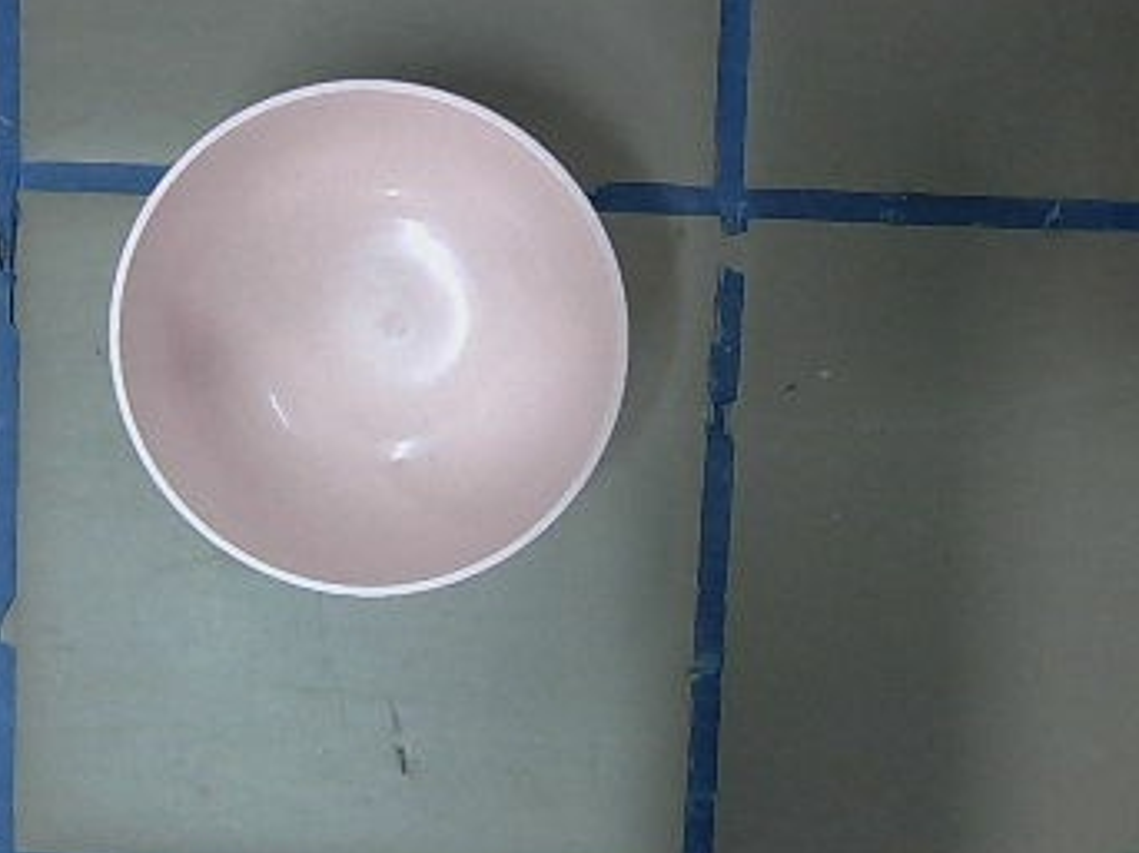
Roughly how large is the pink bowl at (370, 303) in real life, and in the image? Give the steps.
True span: about 14.9 cm
Edges: (368, 81), (368, 595)
Span in pixels = 595 - 81 = 514 px
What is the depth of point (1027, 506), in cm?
51.1
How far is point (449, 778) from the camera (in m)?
0.526
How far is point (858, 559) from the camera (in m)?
0.515
